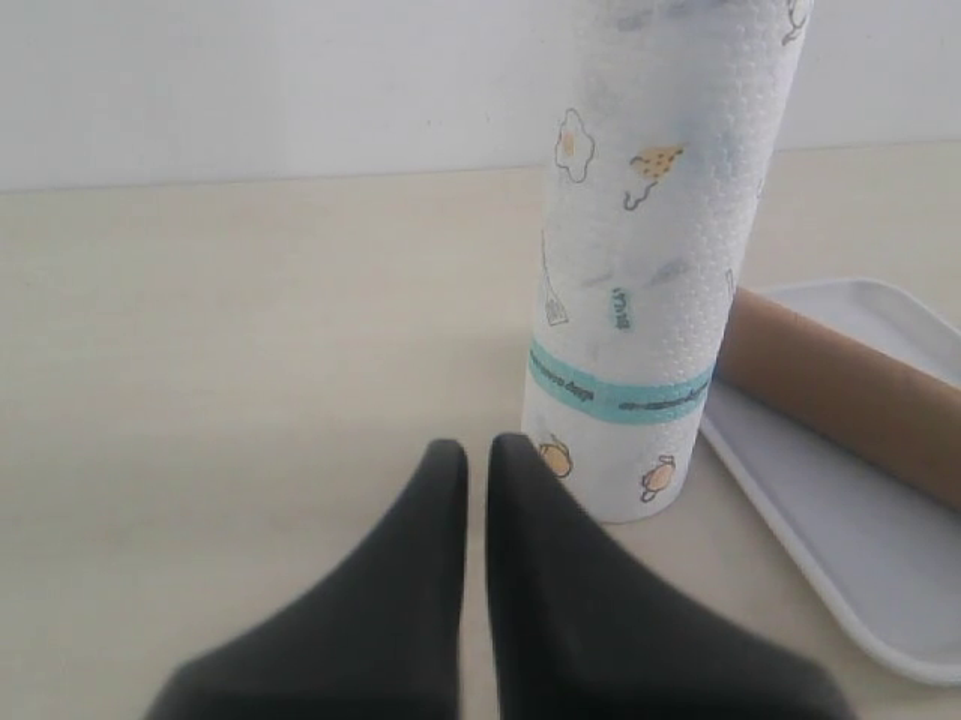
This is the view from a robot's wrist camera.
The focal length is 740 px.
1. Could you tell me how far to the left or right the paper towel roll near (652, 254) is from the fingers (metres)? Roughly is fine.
Laterally, the paper towel roll near (652, 254) lies away from the gripper tips by 0.06 m to the right.
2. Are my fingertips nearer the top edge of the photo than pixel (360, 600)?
Yes.
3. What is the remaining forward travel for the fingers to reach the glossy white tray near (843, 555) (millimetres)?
The glossy white tray near (843, 555) lies ahead of the gripper tips, along the gripper axis, by 168 mm.
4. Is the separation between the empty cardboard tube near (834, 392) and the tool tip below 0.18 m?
No
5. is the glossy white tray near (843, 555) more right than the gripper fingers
Yes
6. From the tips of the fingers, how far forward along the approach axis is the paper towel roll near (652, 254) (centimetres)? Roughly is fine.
The axial distance from the jaws to the paper towel roll near (652, 254) is 16 cm.
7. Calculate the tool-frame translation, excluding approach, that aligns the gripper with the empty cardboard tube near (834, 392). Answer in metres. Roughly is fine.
The in-plane displacement from the gripper axis to the empty cardboard tube near (834, 392) amounts to 0.17 m to the right and 0.09 m down.
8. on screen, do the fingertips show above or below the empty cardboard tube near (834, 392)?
In the 2D image, the fingertips are below the empty cardboard tube near (834, 392).
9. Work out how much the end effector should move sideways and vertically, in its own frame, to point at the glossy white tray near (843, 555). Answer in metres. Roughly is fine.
In the gripper's frame, pointing the fingers straight at the glossy white tray near (843, 555) calls for a shift of 0.16 m to the right and 0.14 m down.
